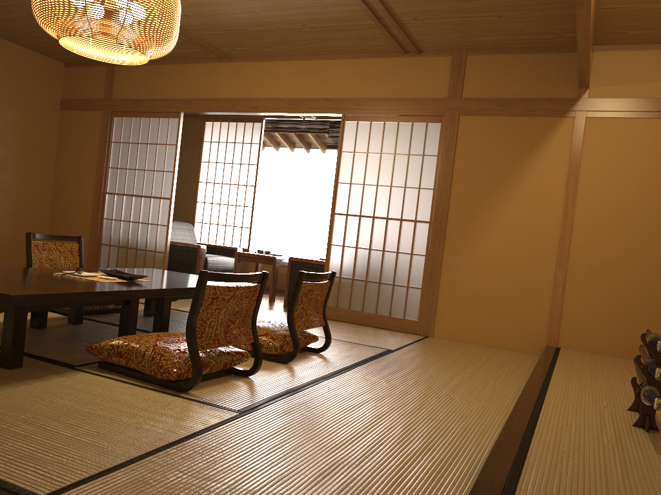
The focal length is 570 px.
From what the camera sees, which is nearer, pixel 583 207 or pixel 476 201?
pixel 583 207

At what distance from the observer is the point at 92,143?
6670 mm

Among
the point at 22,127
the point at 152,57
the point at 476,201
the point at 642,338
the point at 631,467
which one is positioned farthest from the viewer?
the point at 22,127

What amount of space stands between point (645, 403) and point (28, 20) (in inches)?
233

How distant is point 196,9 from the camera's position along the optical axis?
469 centimetres

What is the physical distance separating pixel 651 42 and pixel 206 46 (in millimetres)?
3850

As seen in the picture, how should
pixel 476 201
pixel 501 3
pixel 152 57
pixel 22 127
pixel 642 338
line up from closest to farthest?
pixel 642 338 < pixel 152 57 < pixel 501 3 < pixel 476 201 < pixel 22 127

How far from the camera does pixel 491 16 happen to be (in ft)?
13.7

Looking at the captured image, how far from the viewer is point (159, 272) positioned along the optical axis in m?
4.32

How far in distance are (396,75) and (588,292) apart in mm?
2498

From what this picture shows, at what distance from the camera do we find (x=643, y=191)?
4361 millimetres

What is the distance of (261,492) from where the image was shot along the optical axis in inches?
64.2

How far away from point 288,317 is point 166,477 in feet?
5.53

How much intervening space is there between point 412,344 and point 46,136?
5061 mm

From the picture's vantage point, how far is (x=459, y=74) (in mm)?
4937

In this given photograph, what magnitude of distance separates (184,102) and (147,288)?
11.5ft

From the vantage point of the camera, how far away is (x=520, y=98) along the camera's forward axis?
4.72m

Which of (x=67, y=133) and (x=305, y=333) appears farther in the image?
(x=67, y=133)

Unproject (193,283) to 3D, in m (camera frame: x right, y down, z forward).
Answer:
(-0.90, 0.16, 3.73)

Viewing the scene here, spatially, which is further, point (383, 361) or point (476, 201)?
point (476, 201)

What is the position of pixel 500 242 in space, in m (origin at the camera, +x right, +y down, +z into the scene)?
(1.42, -0.14, 4.78)

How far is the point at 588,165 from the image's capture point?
4.52 m

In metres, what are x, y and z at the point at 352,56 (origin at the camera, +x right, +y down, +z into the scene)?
(0.21, -1.89, 5.35)
